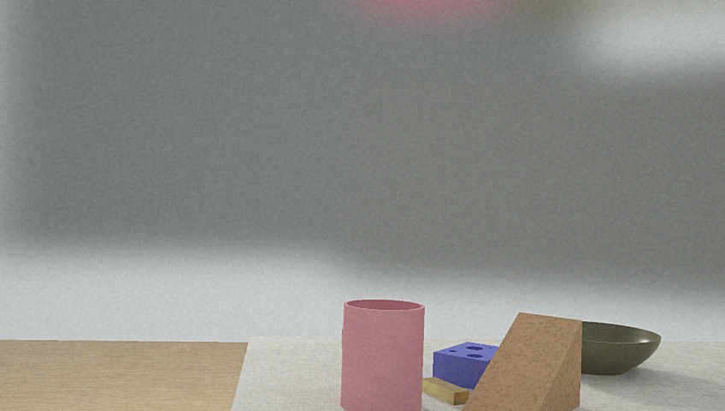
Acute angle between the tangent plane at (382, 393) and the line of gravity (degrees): 0
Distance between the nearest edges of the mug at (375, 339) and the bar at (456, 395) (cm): 2.8
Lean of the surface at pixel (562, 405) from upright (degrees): 0
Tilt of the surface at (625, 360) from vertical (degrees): 41
